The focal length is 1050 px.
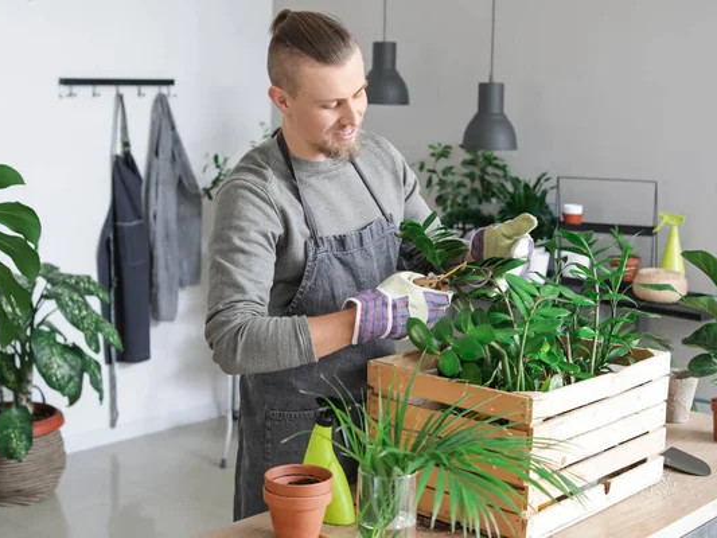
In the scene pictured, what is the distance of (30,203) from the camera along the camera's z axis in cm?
469

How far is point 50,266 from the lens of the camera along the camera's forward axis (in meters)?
4.44

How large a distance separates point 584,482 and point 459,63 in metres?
3.32

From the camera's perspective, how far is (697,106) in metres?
4.07

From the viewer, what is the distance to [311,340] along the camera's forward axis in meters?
1.93

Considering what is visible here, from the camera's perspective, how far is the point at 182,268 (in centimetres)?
534

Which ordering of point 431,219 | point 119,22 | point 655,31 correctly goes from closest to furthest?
point 431,219
point 655,31
point 119,22

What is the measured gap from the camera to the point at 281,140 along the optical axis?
2226mm

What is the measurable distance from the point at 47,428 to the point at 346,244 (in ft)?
8.53

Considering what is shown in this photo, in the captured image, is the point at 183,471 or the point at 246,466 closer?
the point at 246,466

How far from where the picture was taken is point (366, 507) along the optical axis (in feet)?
5.18

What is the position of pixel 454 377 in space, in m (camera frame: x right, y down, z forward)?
(0.16, 0.19, 1.80)

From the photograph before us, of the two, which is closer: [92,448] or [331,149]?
[331,149]

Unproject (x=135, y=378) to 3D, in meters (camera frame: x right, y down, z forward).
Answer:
(-1.11, 0.55, 5.24)

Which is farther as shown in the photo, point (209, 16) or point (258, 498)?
point (209, 16)

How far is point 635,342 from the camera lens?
6.36 feet

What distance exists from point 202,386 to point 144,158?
4.14ft

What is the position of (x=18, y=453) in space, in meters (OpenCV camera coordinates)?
(-1.33, 0.73, 4.13)

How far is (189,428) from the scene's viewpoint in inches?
214

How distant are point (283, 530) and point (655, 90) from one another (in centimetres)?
307

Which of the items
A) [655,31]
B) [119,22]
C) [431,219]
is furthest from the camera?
[119,22]

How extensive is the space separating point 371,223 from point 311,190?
0.16 meters

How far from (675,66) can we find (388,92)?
120 cm
